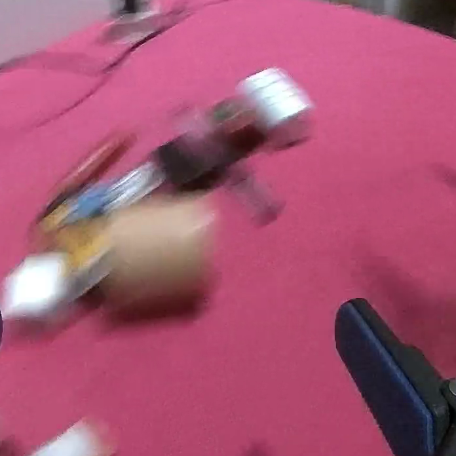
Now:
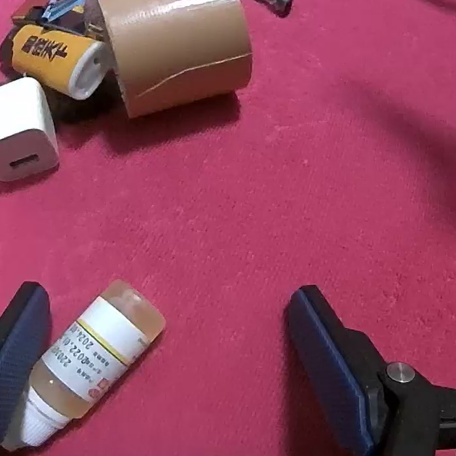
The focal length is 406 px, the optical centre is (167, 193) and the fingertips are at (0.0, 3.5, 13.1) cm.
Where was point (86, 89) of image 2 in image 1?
[94, 279]
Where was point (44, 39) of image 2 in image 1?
[73, 224]
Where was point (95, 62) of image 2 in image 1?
[104, 261]
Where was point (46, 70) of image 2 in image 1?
[71, 250]
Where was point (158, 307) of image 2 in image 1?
[106, 454]
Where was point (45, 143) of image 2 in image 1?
[56, 314]
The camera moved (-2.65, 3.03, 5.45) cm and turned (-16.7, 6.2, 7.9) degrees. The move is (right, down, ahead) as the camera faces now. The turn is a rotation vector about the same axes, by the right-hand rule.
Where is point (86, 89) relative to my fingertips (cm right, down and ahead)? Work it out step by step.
Same point in image 1: (94, 279)
Lens distortion: too large to triangulate
Depth: about 14.7 cm
Right of the camera: about -3.1 cm
Down from the camera: about -3.9 cm
Offset = (right, down, depth) - fingertips = (-3.1, -3.9, 14.7) - (0.0, 3.5, 13.1) = (-3.1, -7.4, 1.6) cm
Is that point where the fingertips would close? no
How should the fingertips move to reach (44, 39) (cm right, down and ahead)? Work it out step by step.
Same point in image 1: (73, 224)
Lens distortion: too large to triangulate
Depth: about 15.8 cm
Right of the camera: about -5.2 cm
Down from the camera: about -6.5 cm
Offset = (right, down, depth) - fingertips = (-5.2, -6.5, 15.8) - (0.0, 3.5, 13.1) = (-5.2, -10.0, 2.7) cm
Is that point where the fingertips would close? no
